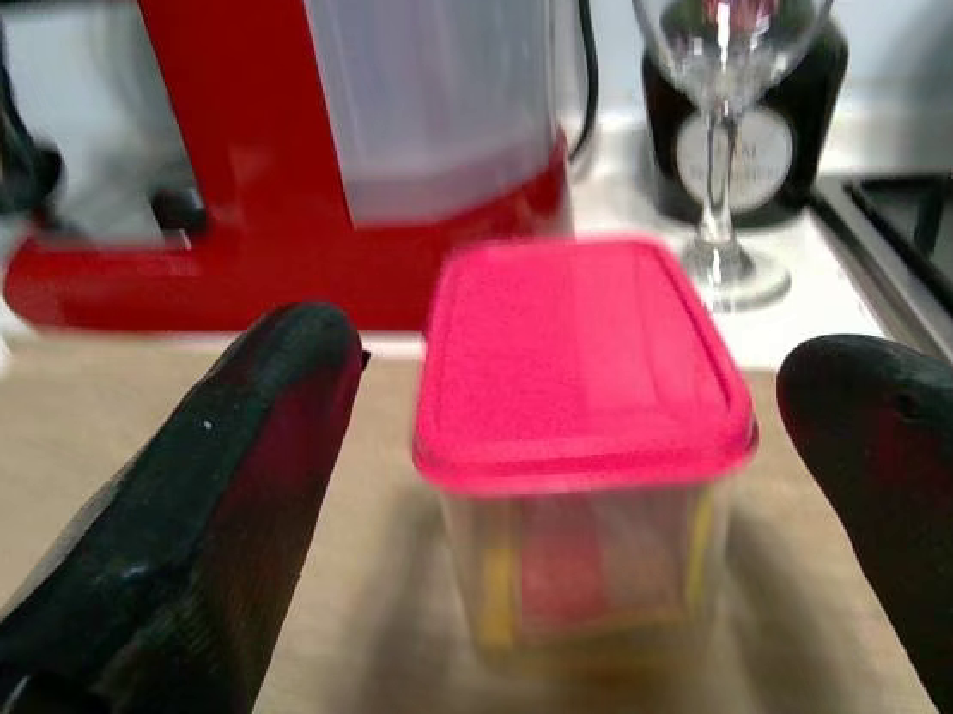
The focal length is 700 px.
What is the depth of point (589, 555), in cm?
13.4
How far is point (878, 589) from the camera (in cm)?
8.3
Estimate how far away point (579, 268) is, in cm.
17.2
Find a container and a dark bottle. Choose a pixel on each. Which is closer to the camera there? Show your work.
Container: pixel (584, 423), depth ≈ 12.1 cm
Dark bottle: pixel (783, 131), depth ≈ 31.7 cm
Comparison: 12.1 < 31.7
Closer to the camera: container
